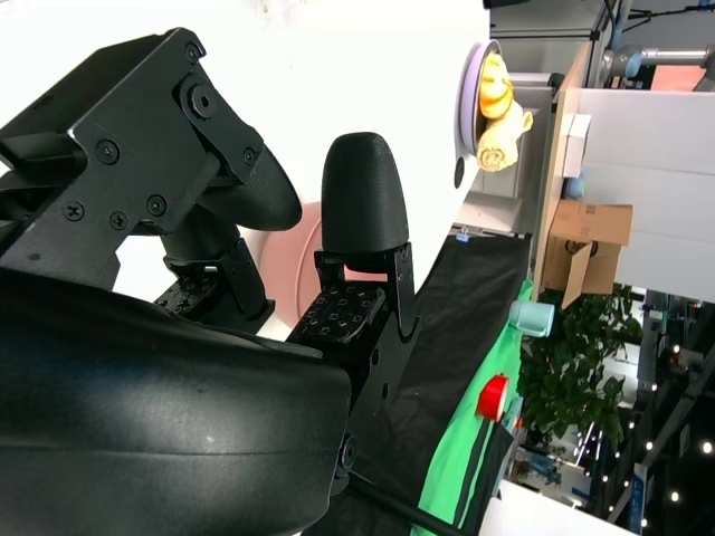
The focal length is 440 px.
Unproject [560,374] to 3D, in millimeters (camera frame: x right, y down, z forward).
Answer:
(1519, 789, 3333)

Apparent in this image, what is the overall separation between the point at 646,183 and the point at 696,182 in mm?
167

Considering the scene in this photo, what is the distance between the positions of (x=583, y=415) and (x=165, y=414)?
3896 mm

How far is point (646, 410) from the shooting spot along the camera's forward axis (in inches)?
189.55

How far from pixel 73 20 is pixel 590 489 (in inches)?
230.95

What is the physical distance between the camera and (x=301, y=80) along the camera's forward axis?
35.1 cm

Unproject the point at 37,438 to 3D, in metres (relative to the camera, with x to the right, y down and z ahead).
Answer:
(-0.040, 0.020, 0.053)

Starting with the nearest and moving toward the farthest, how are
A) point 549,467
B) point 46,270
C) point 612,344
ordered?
point 46,270 < point 612,344 < point 549,467

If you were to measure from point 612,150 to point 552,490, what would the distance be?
13.976 feet

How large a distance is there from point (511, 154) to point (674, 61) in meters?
1.634

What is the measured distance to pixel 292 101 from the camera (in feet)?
1.137

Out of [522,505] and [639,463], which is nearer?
[522,505]

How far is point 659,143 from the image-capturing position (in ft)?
5.416

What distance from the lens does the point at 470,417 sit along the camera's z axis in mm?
908

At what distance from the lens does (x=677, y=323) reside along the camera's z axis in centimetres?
465.4

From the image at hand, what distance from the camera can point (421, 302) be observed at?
1030 millimetres

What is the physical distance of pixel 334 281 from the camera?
0.137m

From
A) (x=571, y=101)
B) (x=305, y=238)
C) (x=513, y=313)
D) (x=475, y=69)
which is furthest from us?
(x=571, y=101)

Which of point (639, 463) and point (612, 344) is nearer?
point (612, 344)

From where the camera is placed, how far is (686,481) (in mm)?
4510

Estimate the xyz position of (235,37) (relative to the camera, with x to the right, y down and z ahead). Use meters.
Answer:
(-0.081, -0.151, 0.283)

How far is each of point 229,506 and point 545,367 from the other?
3.671 metres

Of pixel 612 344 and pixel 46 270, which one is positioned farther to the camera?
pixel 612 344
